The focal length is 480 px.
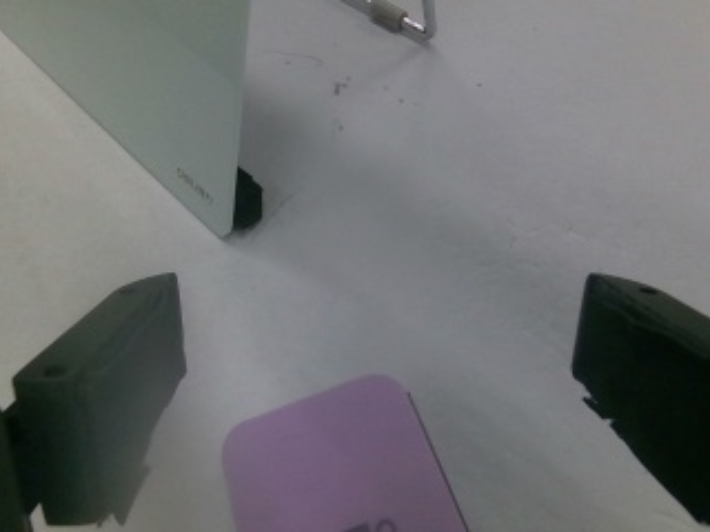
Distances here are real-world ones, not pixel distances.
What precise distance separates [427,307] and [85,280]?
126 millimetres

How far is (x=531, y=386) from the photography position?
0.153m

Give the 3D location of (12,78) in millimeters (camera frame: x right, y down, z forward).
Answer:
(-173, -95, 234)

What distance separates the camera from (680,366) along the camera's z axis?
2.94 inches

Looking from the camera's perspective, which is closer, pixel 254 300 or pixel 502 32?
pixel 254 300

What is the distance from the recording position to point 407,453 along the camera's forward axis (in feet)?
0.388

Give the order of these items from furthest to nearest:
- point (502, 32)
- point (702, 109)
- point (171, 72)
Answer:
point (502, 32)
point (702, 109)
point (171, 72)

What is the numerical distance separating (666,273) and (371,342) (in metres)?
0.106

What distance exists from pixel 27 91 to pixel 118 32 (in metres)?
0.096

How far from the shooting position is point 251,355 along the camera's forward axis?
0.160m

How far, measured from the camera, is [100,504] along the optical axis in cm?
6.6

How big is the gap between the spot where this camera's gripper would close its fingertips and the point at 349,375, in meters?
0.053

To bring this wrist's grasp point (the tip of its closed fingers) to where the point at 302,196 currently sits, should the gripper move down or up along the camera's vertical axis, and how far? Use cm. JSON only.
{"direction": "up", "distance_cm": 3.4}

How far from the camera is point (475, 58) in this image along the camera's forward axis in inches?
9.02

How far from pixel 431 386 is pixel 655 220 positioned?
0.106m

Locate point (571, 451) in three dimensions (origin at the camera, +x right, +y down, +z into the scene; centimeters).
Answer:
(6.4, 5.5, 14.5)

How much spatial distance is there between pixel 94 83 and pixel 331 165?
108 mm

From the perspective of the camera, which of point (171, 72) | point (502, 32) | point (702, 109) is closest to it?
point (171, 72)

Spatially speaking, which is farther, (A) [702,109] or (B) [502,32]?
(B) [502,32]

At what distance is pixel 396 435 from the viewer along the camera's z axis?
0.120m

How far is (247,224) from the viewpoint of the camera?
184 mm

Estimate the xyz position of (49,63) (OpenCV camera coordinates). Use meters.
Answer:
(-0.148, -0.098, 0.225)

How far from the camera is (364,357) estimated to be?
159 mm

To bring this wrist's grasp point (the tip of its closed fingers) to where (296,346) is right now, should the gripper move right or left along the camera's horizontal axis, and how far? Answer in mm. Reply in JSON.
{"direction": "left", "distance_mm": 24}

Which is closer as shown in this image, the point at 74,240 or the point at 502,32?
the point at 74,240

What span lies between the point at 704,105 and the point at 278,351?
20.5cm

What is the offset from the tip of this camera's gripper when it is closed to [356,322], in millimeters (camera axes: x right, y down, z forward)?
(-4, 13, 53)
